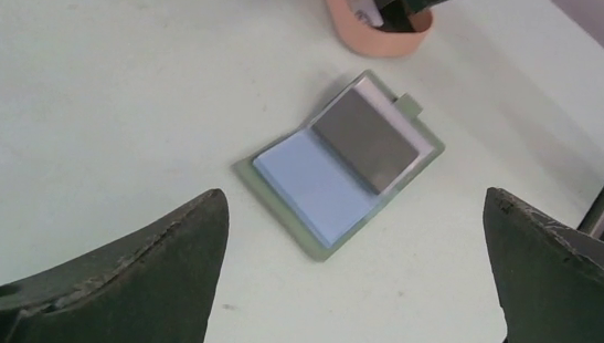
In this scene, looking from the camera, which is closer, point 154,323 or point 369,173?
point 154,323

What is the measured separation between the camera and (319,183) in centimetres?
39.9

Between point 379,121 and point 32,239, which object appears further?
point 379,121

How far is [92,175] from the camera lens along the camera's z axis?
14.50 inches

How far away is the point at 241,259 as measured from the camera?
1.197 feet

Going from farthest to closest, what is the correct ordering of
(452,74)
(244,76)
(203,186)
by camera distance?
1. (452,74)
2. (244,76)
3. (203,186)

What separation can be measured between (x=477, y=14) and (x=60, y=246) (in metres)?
0.515

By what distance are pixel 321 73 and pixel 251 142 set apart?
109 mm

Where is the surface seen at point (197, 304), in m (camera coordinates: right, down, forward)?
(-0.026, 0.034, 0.127)

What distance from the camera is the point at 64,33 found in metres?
0.418

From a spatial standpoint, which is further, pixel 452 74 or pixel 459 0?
pixel 459 0

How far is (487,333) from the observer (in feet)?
1.250

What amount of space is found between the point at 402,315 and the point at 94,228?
23.5 cm

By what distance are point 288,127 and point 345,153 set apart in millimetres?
57

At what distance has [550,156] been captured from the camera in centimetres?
49.1

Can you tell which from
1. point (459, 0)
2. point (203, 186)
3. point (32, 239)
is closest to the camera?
point (32, 239)

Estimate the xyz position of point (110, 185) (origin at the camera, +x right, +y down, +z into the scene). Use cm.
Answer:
(-13.8, 0.9, 36.8)

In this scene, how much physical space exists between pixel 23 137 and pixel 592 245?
0.383m

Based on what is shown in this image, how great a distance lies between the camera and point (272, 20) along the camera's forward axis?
1.583ft

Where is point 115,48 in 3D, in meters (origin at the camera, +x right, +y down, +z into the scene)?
(-0.159, -0.107, 0.423)

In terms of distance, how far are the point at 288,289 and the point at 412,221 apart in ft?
0.412

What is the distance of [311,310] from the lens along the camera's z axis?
359 millimetres

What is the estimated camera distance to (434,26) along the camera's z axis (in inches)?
21.43
